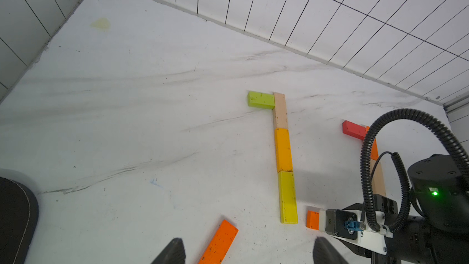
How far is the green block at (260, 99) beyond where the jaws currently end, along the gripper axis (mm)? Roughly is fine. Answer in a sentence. Ignoring sideways offset, the green block at (260, 99) is ahead of the fingertips along the approach axis by 345mm.
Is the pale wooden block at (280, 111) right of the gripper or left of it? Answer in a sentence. Relative to the end effector, the pale wooden block at (280, 111) falls on the right.
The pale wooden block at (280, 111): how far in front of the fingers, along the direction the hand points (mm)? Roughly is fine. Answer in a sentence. The remaining forward travel before the fingers are even with the pale wooden block at (280, 111) is 338mm.
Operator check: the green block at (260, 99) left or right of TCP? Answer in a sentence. For alignment with the green block at (260, 99), the direction of travel is right.
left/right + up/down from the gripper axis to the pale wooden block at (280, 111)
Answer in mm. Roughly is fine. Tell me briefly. It's 81mm right and 47mm down.
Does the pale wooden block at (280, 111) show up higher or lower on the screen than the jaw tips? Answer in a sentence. In the image, the pale wooden block at (280, 111) appears higher than the jaw tips.
